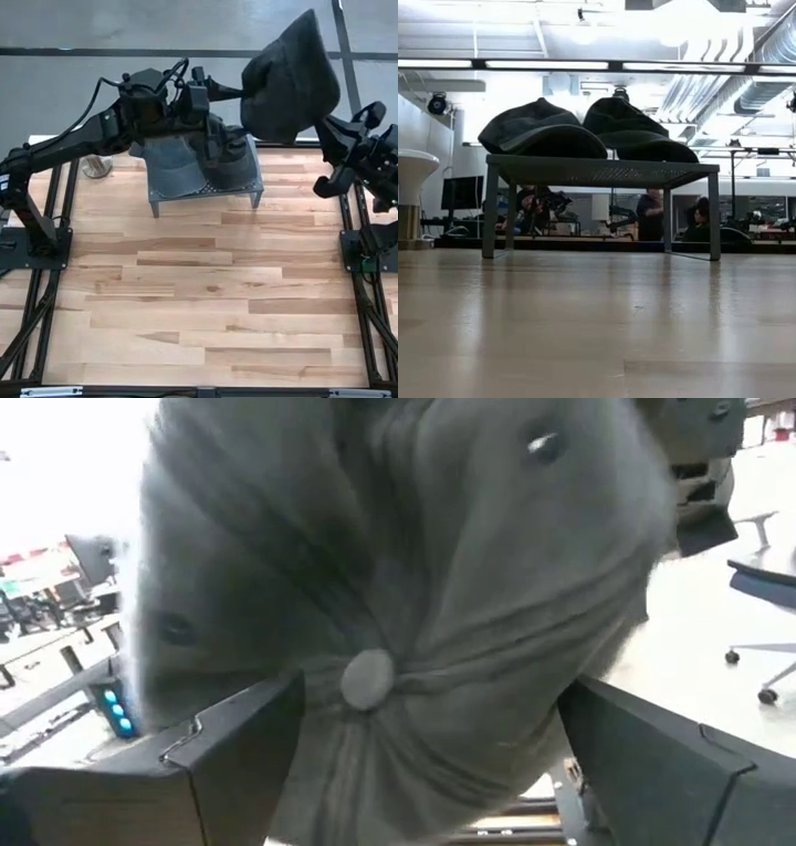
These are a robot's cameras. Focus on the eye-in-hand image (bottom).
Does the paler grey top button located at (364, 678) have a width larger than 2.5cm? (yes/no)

No

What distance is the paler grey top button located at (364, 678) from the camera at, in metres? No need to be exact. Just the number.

0.10

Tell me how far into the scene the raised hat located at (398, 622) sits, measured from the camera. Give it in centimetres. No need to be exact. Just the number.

10

